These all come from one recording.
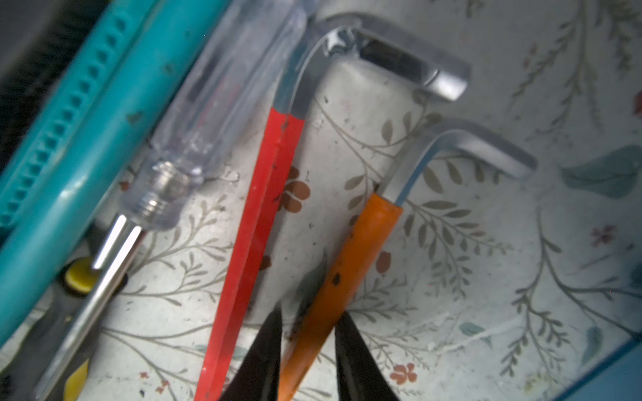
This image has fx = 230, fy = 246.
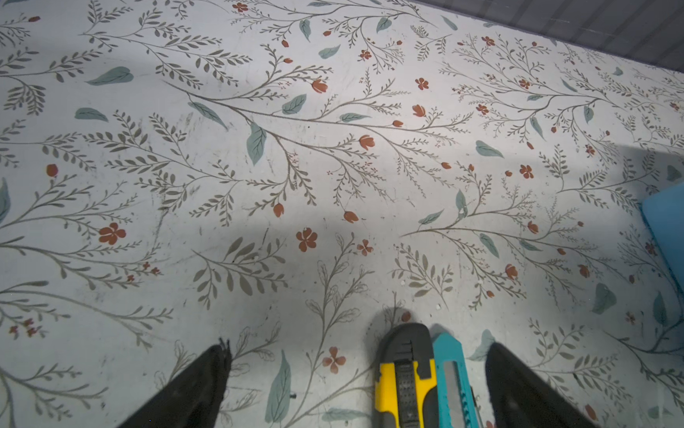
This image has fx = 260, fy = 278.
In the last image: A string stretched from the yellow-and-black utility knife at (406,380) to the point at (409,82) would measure 27 cm.
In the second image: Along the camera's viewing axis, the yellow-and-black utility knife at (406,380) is 16 cm out.
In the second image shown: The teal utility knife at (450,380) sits 18 cm from the camera.
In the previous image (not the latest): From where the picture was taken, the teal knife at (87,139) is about 5 cm away.
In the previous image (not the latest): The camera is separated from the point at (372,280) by 9 cm.
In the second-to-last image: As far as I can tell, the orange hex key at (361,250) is 8 cm from the camera.
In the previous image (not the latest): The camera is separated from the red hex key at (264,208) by 7 cm.
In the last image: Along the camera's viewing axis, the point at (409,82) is 29 cm out.
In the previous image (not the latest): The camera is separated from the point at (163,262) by 8 cm.
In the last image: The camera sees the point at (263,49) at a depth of 27 cm.
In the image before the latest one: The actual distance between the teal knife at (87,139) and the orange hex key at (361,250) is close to 8 cm.
